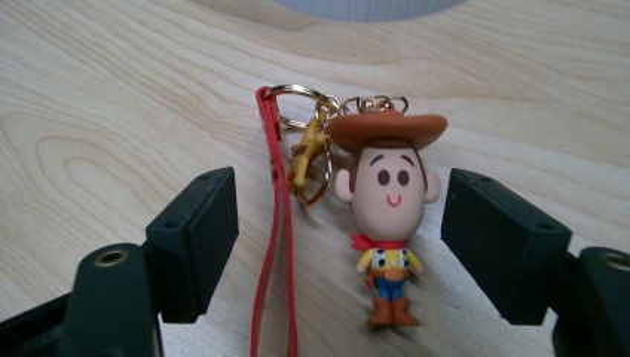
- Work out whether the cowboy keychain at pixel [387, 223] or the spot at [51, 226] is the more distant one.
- The spot at [51, 226].
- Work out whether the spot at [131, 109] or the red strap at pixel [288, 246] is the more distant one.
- The spot at [131, 109].
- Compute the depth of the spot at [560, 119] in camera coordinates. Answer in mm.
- About 135 mm.
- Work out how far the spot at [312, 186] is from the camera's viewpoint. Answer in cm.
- About 12.6 cm.
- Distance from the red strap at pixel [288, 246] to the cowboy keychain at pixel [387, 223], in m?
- About 0.037 m.
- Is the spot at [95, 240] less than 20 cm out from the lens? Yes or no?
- Yes.
